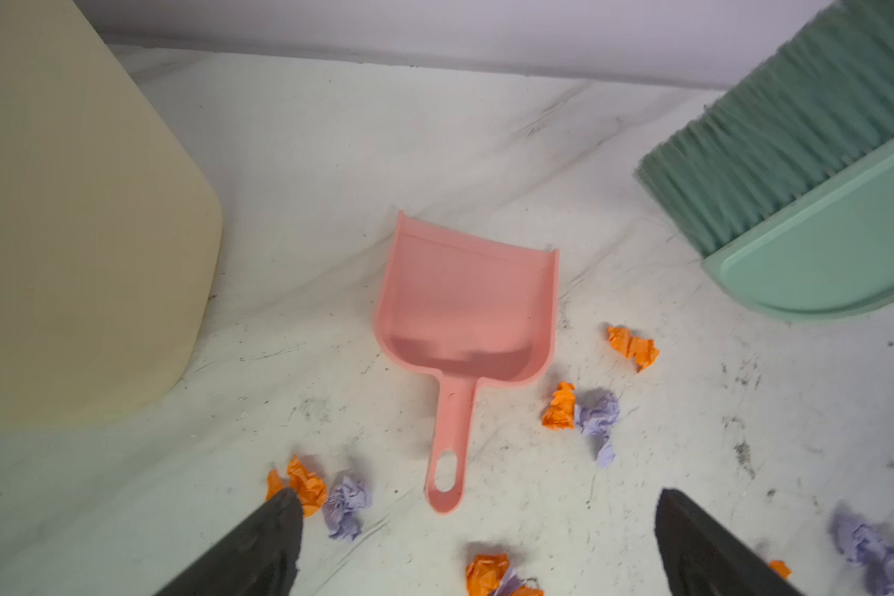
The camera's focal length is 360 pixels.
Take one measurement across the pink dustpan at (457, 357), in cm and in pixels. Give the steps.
True span ≈ 19.6 cm
Edge pixels: (426, 493), (486, 239)
Span in pixels = sqrt((486 - 426)^2 + (493 - 239)^2) = 261 px
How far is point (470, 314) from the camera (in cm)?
30.2
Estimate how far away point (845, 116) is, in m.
0.151
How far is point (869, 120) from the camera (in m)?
0.148
